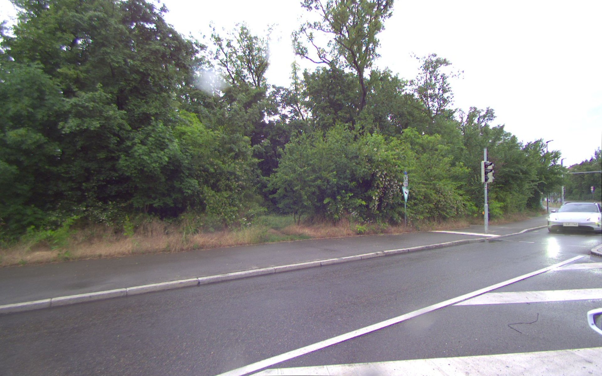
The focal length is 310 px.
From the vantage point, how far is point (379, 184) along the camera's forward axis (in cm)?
1306

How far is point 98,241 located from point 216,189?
455cm

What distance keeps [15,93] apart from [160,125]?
3699 millimetres

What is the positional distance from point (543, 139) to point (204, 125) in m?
40.1

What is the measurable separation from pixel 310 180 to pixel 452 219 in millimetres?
9966

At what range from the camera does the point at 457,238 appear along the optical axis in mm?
11105

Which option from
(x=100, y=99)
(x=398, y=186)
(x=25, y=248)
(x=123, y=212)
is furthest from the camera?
(x=398, y=186)

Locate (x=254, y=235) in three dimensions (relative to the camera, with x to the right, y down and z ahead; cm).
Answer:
(-176, 156, 1117)

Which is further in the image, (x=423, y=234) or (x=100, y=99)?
(x=423, y=234)

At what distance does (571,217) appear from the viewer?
14147 mm

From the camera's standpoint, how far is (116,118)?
980 cm

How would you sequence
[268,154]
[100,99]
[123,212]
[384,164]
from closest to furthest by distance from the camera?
1. [100,99]
2. [123,212]
3. [384,164]
4. [268,154]

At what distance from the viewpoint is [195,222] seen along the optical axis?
11.4 meters

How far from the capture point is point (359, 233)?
13218mm

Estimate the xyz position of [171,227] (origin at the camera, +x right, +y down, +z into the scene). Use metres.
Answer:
(-4.75, 1.26, 11.09)

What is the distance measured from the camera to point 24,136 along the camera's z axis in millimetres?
8519

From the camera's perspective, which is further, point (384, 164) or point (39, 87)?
point (384, 164)

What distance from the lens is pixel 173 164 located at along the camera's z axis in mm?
10656

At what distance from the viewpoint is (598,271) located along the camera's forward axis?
632 cm

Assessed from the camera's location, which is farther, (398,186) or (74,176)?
(398,186)

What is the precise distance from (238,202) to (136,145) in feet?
13.9

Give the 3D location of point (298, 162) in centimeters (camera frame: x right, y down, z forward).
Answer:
(-21, -126, 1434)

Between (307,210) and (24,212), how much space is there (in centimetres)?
968
